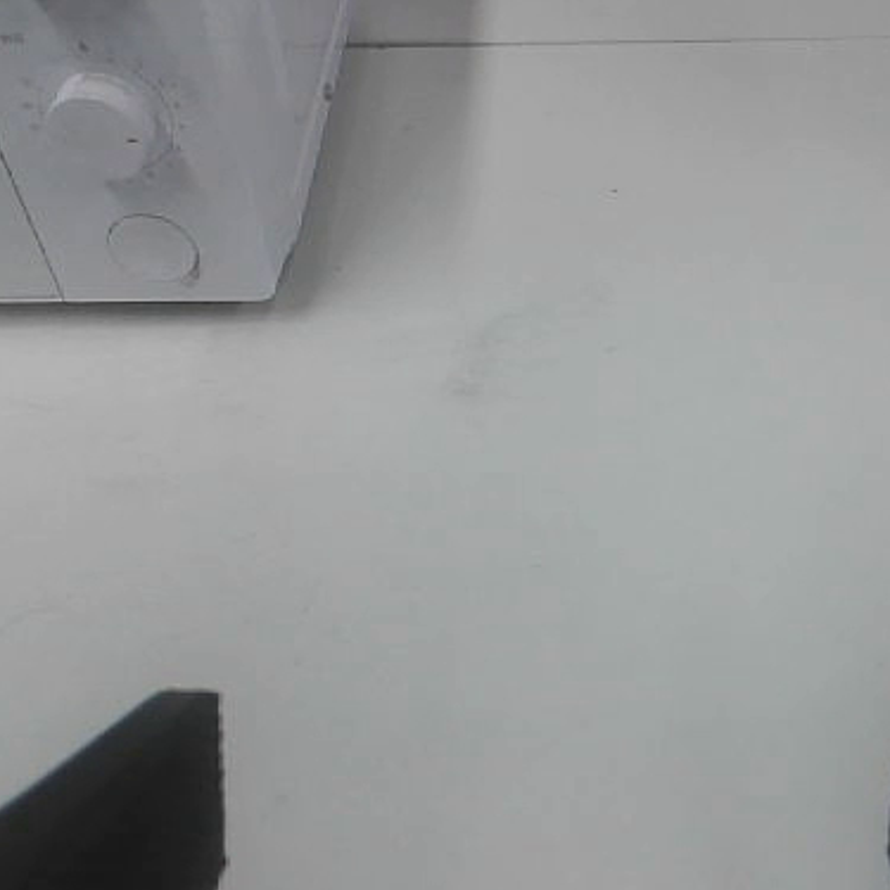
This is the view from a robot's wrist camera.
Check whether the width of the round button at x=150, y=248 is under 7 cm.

yes

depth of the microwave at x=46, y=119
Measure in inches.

approximately 17.2 in

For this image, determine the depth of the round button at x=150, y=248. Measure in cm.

approximately 50.0 cm

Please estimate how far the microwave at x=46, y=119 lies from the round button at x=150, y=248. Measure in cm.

approximately 7.4 cm

